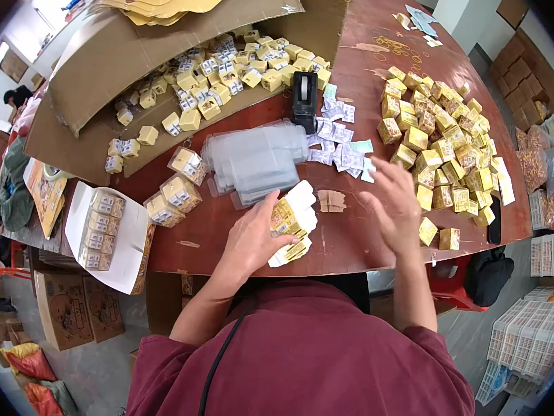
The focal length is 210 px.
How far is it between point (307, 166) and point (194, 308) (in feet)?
1.192

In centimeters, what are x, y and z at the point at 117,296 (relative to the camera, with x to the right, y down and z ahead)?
(-102.6, 56.4, 99.2)

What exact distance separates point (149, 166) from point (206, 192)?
197 millimetres

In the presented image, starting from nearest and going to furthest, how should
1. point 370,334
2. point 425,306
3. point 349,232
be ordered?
point 370,334, point 425,306, point 349,232

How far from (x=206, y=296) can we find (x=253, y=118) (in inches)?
16.43

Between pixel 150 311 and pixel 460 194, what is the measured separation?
108.9 centimetres

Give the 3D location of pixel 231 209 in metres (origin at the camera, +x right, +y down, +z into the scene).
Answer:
(-0.097, 0.004, 0.445)

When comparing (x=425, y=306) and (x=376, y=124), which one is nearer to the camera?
(x=425, y=306)

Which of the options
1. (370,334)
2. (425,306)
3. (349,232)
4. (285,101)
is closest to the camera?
(370,334)

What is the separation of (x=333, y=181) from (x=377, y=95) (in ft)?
0.984

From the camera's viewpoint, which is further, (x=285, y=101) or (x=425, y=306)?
(x=285, y=101)

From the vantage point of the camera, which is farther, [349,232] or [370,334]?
[349,232]

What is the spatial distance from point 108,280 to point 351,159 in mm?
650

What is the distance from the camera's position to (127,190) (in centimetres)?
48.8

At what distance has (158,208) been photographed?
0.377 metres

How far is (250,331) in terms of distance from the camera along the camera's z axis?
0.232 meters

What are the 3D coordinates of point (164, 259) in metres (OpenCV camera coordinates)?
(-0.263, 0.120, 0.435)

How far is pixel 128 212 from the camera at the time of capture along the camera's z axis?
17.75 inches

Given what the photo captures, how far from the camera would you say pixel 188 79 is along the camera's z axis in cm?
43.6

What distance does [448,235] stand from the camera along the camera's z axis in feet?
1.205

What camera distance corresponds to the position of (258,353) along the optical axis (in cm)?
19.9

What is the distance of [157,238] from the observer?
44.9 cm

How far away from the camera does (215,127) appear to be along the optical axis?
50.1cm
